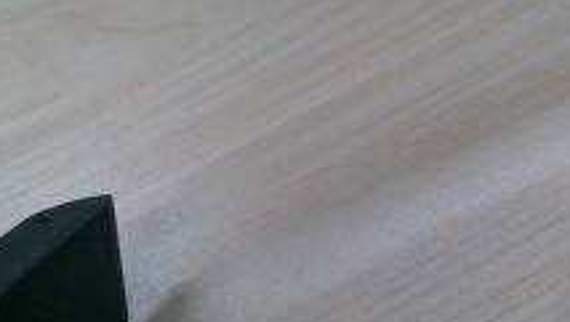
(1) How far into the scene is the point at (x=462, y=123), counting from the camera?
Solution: 0.151m
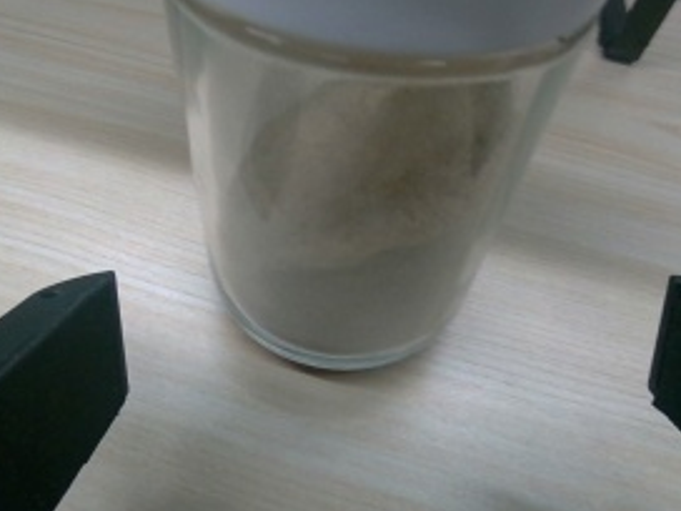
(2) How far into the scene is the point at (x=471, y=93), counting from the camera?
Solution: 0.103m
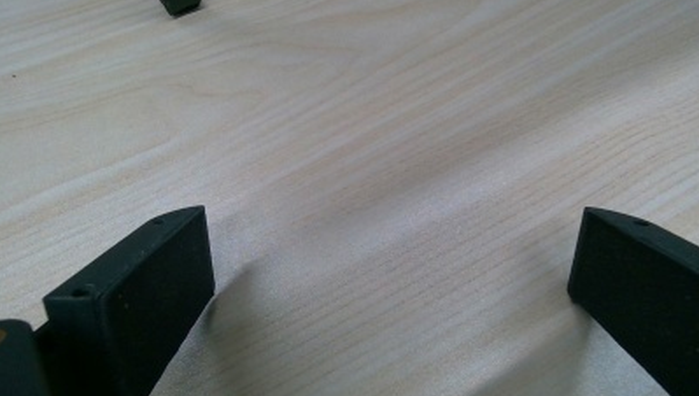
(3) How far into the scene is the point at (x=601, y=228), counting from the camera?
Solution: 0.086m
